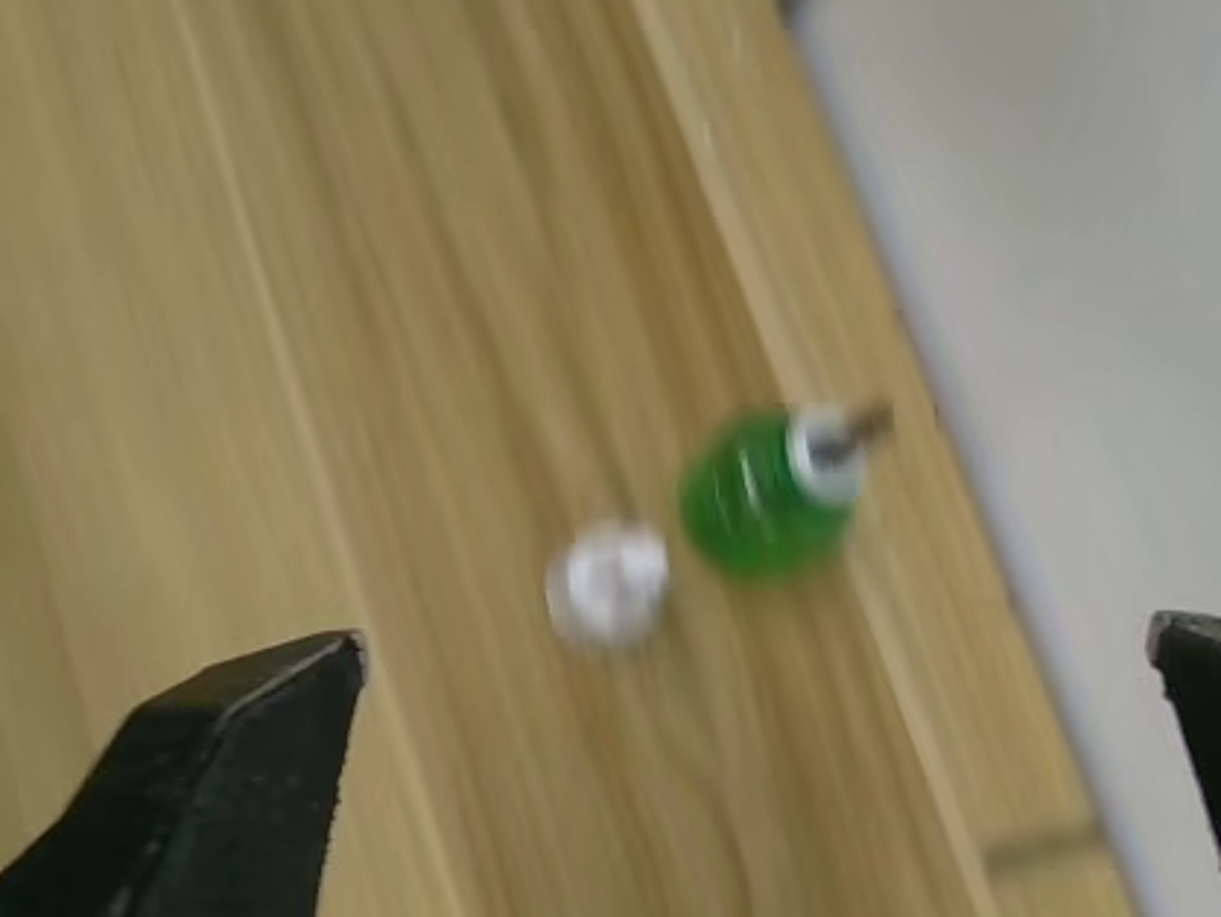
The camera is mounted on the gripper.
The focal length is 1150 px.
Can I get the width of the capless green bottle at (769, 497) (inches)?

The capless green bottle at (769, 497): about 2.0 inches.

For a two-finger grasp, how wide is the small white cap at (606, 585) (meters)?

I'd say 0.032 meters.

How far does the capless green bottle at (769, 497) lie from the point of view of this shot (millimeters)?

The depth is 298 millimeters.

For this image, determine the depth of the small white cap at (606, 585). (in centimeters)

Depth: 30.8 centimeters.

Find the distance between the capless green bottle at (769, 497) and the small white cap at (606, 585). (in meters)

Roughly 0.050 meters in a straight line.

